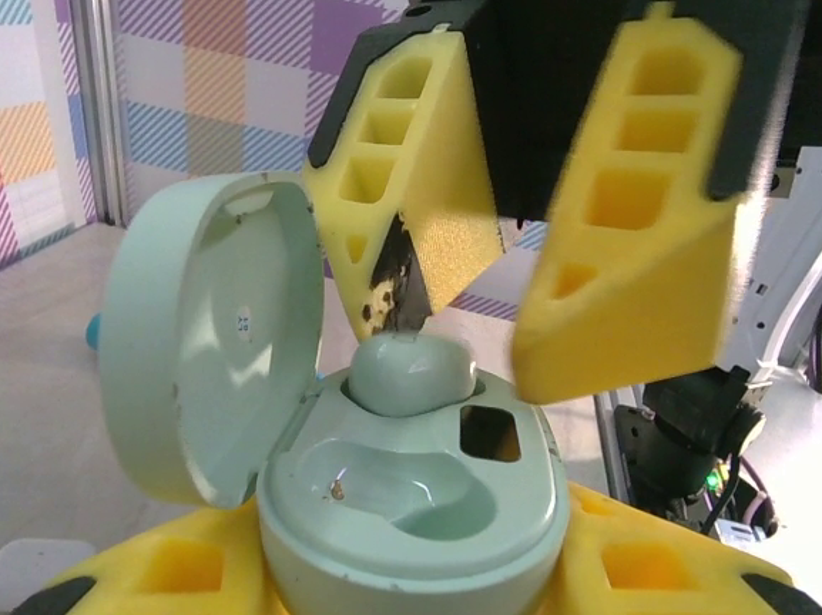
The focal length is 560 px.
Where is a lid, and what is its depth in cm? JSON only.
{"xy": [227, 358], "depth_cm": 7.9}
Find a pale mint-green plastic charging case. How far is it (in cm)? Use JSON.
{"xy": [405, 538], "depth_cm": 5.8}
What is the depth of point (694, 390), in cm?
44.4
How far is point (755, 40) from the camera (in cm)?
8.1
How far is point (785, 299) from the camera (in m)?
0.402
